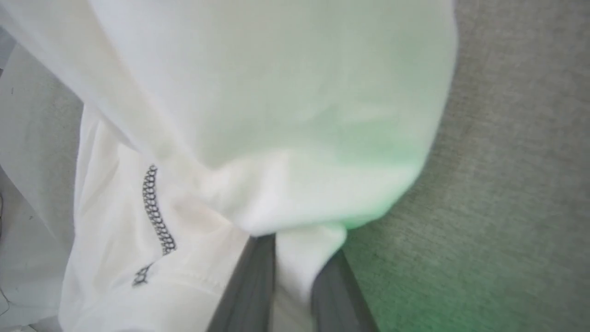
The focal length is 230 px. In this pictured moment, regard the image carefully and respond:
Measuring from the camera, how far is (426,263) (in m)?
0.08

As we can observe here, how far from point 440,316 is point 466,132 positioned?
0.06m

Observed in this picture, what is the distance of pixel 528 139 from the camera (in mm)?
71

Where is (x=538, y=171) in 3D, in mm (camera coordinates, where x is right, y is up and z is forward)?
(78, -2, 68)

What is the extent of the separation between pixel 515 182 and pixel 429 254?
0.04 m

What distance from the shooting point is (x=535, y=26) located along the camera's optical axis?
75 mm

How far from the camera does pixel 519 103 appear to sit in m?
0.07

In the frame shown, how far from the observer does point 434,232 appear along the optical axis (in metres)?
0.08

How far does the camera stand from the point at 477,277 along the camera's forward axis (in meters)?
0.07

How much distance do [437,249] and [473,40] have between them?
0.259ft

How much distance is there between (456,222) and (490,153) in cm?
2.6

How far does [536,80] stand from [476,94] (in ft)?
0.06

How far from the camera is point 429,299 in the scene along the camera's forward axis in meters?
0.08

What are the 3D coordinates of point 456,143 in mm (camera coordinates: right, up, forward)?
(58, 7, 79)

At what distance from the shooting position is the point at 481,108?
0.08 meters

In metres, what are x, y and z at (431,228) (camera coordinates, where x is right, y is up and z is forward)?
(0.049, -0.022, 0.079)

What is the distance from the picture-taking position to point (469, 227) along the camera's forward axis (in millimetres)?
75

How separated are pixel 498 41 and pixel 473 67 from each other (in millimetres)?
14
